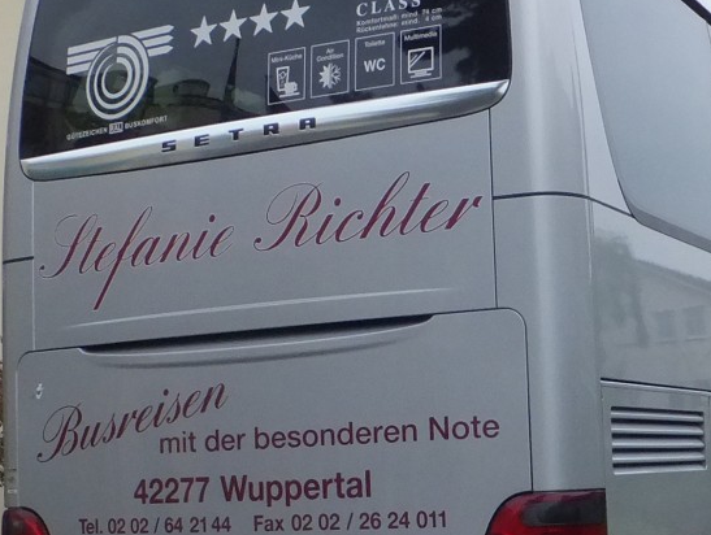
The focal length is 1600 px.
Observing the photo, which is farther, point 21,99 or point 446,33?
point 21,99

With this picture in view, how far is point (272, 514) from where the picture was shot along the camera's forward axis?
565 centimetres

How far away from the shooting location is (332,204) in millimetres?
5650

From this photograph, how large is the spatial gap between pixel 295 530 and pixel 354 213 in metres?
1.12

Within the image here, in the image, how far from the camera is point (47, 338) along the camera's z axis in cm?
627

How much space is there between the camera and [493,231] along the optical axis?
535 centimetres

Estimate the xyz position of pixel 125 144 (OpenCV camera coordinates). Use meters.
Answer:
(-0.87, -0.47, 6.21)

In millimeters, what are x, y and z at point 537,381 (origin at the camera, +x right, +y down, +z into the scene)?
(595, 373, 5224)

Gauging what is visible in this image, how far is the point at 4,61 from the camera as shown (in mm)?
21378

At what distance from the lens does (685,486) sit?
19.8 feet

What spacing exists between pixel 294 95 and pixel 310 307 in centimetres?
78

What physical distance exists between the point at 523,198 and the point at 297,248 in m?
0.86

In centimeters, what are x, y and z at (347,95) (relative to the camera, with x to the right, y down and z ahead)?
(-3, -61, 572)

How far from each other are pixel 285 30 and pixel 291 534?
5.97 feet

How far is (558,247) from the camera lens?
530cm

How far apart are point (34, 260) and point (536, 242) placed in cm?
212

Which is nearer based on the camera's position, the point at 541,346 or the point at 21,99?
the point at 541,346

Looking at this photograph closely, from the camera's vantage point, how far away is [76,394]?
6.16 meters

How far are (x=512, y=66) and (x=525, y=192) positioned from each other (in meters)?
0.45

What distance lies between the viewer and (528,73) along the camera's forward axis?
212 inches
